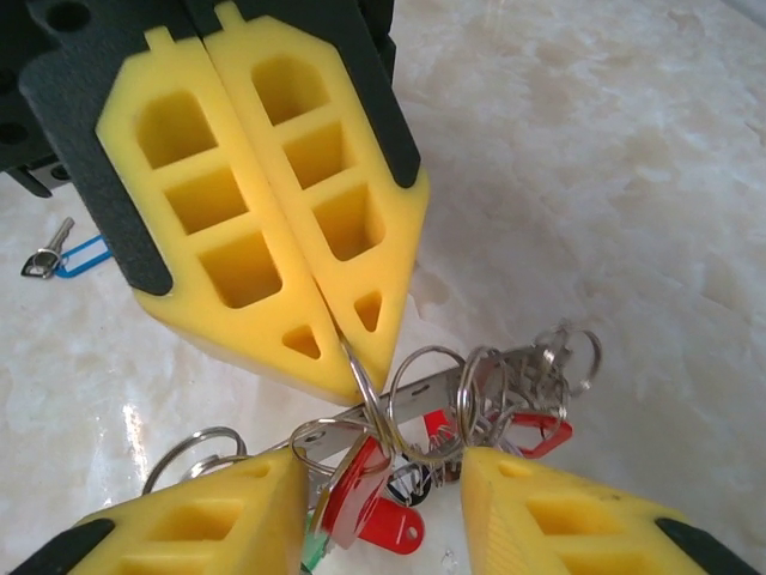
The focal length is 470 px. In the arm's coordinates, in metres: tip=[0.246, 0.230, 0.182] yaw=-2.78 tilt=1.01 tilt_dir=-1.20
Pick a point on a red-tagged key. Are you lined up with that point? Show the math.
Red-tagged key: pixel (395, 527)
Going straight down, the gripper lands at: (386, 470)
Error right in the picture: about 0.002 m
Error up in the picture: about 0.005 m, after correcting for the viewing angle (in raw pixels, the point is below the landing spot)
Picture right, in the arm's axes = (cos(yaw), sin(yaw)) = (cos(-2.78), sin(-2.78)) = (-0.935, -0.354)
Picture up, in the arm's axes = (-sin(yaw), cos(yaw)) = (0.354, -0.935)
Move = error right * picture right + error up * picture up = 0.002 * (-0.935, -0.354) + 0.005 * (0.354, -0.935) = (0.000, -0.005) m
New position = tip + move = (0.246, 0.230) + (0.000, -0.005) = (0.246, 0.225) m
Length of the move = sqrt(0.000^2 + (-0.005)^2) = 0.005 m
Lined up (within 0.02 m)? 0.005 < 0.02, so yes
